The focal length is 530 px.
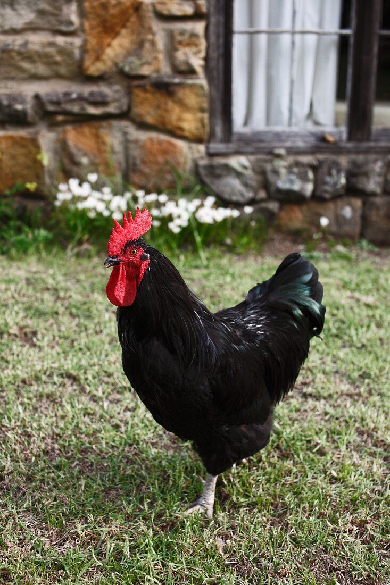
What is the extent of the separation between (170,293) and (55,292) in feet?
8.84

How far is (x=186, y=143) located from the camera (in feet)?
18.9

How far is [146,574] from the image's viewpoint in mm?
2227

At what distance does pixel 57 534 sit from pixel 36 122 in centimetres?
442

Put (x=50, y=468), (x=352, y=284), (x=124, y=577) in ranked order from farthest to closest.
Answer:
1. (x=352, y=284)
2. (x=50, y=468)
3. (x=124, y=577)

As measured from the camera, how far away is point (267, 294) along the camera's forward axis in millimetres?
2822

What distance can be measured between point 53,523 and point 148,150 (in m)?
4.14

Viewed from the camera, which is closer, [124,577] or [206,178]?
[124,577]

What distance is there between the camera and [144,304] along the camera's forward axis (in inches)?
83.6

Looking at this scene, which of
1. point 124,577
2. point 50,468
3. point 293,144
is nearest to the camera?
point 124,577

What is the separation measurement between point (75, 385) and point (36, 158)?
3101mm

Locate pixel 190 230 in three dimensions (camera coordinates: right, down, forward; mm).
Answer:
(-50, -645, 5551)

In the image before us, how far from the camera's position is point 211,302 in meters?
4.48

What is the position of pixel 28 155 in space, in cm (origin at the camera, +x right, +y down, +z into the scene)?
(-176, -146, 565)

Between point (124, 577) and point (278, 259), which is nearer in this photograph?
point (124, 577)

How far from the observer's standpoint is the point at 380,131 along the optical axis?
20.1 feet

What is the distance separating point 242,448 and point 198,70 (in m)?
4.20

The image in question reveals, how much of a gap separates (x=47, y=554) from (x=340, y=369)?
2.29m

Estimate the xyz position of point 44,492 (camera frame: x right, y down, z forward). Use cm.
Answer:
(-75, 100, 266)

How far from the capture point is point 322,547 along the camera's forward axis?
94.7 inches

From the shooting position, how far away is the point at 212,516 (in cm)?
259

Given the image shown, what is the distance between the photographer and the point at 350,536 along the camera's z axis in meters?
2.45

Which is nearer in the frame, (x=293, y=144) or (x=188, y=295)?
(x=188, y=295)
